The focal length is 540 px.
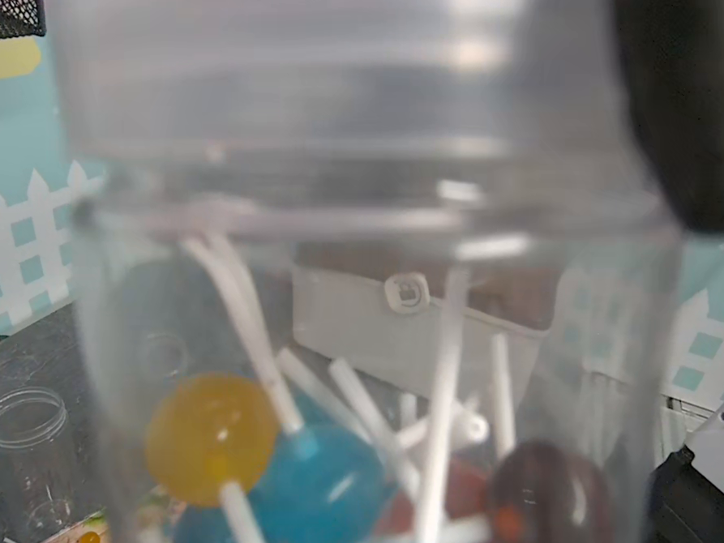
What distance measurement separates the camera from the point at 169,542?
6.1 cm

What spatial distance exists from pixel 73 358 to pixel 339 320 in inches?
26.73

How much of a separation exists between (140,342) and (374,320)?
1.06 inches

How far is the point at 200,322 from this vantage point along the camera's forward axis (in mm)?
63

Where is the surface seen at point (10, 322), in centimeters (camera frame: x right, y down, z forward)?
(-46.0, 6.5, 71.1)

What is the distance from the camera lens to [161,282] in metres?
0.061

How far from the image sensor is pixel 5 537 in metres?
0.438

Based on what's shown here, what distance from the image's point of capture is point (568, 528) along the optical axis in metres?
0.060

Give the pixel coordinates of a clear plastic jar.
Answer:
[363, 373]

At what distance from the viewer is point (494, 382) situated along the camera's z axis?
61 millimetres

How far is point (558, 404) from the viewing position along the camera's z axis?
2.45 inches

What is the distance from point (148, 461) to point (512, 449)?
0.042 metres

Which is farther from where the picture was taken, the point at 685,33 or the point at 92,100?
the point at 92,100

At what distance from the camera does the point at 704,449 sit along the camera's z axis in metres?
0.380

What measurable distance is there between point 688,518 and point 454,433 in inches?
16.83

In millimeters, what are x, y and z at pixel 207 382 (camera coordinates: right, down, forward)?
(-18, 12, 62)
